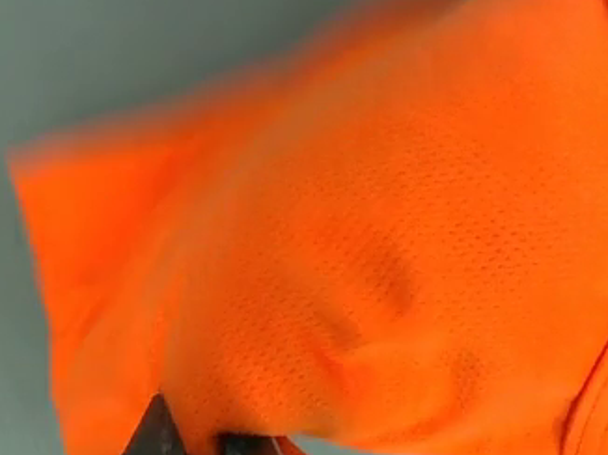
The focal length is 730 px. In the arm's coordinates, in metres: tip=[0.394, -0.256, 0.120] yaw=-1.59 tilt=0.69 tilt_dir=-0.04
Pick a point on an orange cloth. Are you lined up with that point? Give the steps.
Orange cloth: pixel (444, 234)
Where the gripper would land, going straight down: (207, 321)
Error right in the picture ~ 0.042 m
Error up in the picture ~ 0.038 m
Picture right, in the arm's axes = (cos(yaw), sin(yaw)) = (cos(-1.59), sin(-1.59)) = (-0.019, -1.000)
Picture up, in the arm's axes = (-sin(yaw), cos(yaw)) = (1.000, -0.019)
Move = error right * picture right + error up * picture up = 0.042 * (-0.019, -1.000) + 0.038 * (1.000, -0.019) = (0.037, -0.043) m
Target = tip + move = (0.394, -0.256) + (0.037, -0.043) = (0.431, -0.299) m
Distance to move = sqrt(0.037**2 + (-0.043)**2) = 0.057 m
Lined up (within 0.02 m)? 0.057 >= 0.02, so no
